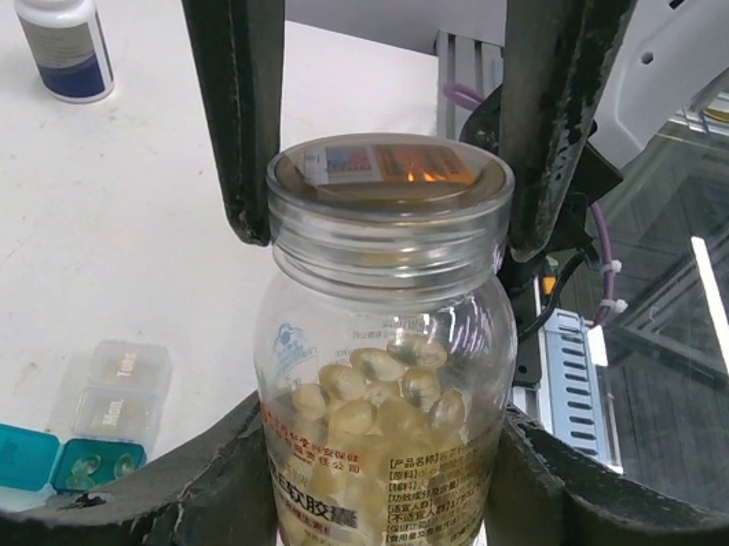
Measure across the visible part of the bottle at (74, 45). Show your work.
Physical span ~ 5.0 cm
Opposite edges: (33, 56), (102, 38)
Span in pixels = sqrt((102 - 33)**2 + (56 - 38)**2) = 71 px
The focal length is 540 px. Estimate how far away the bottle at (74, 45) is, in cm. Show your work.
Distance = focal length * physical span / span in pixels = 540 * 5.0 / 71 = 38.0 cm
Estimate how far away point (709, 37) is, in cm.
25.3
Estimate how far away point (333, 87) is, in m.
0.486
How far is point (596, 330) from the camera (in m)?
0.416
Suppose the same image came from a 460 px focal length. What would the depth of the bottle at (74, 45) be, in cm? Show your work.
Distance = focal length * physical span / span in pixels = 460 * 5.0 / 71 = 32.4 cm
